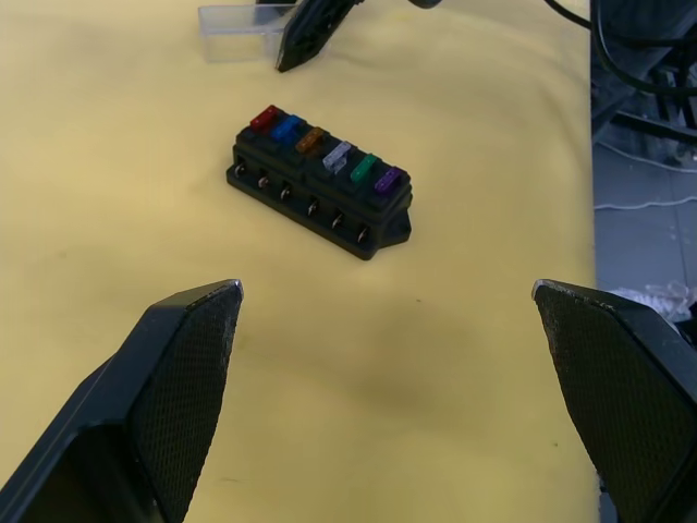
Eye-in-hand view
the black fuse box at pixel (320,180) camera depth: 0.212 m
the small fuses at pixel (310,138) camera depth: 0.219 m
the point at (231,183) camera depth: 0.237 m
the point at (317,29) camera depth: 0.278 m
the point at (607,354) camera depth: 0.073 m
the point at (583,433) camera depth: 0.081 m
